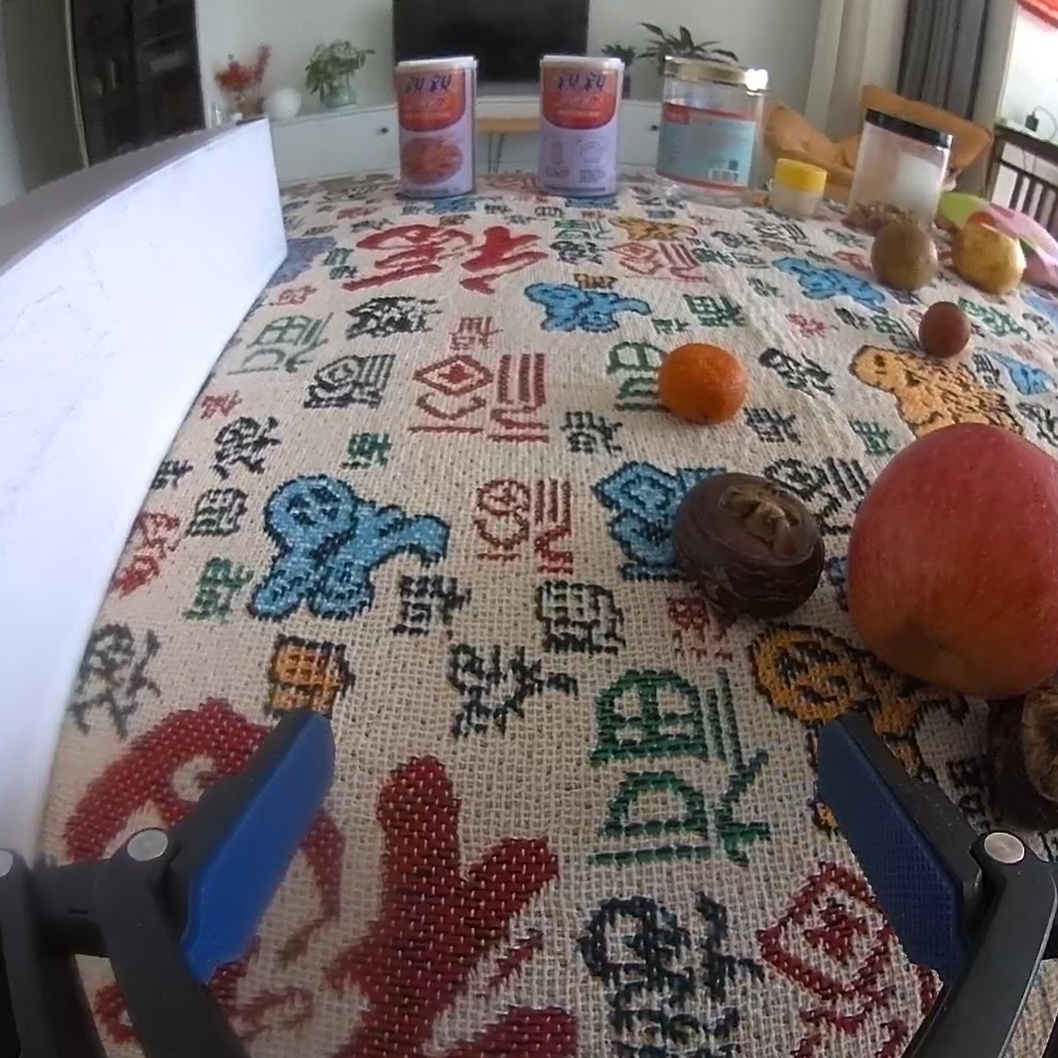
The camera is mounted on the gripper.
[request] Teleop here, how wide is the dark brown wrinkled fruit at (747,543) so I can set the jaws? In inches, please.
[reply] roughly 1.5 inches
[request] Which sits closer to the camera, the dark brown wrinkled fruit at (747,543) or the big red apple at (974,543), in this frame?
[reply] The big red apple.
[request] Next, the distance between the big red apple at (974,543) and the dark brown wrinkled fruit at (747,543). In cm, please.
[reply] approx 5.6 centimetres
